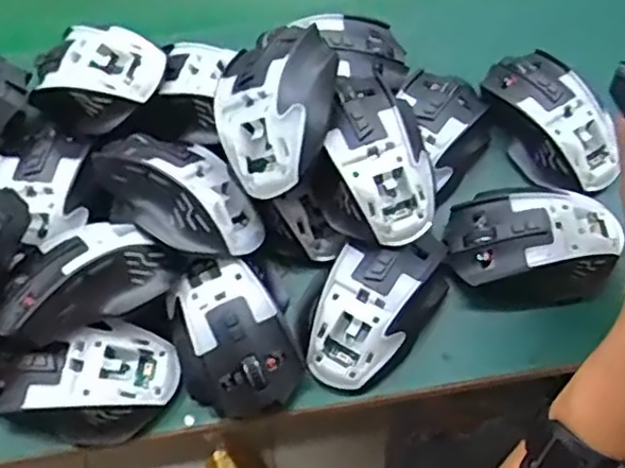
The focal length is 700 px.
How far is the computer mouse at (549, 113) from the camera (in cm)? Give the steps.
Edges: (532, 52), (593, 194)
Actual size ≈ 10.9 cm
Size in pixels = √((593 - 532)² + (194 - 52)²) = 155 px
Distance from the camera = focal length × actual size / size in pixels = 700 × 10.9 / 155 = 49.2 cm
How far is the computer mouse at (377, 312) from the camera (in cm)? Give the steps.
Edges: (428, 232), (333, 389)
Actual size ≈ 11.4 cm
Size in pixels = √((428 - 333)² + (389 - 232)²) = 184 px
Distance from the camera = focal length × actual size / size in pixels = 700 × 11.4 / 184 = 43.4 cm
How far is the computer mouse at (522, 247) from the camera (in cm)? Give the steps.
Edges: (444, 243), (624, 234)
Actual size ≈ 11.8 cm
Size in pixels = √((624 - 444)² + (243 - 234)²) = 180 px
Distance from the camera = focal length × actual size / size in pixels = 700 × 11.8 / 180 = 45.9 cm
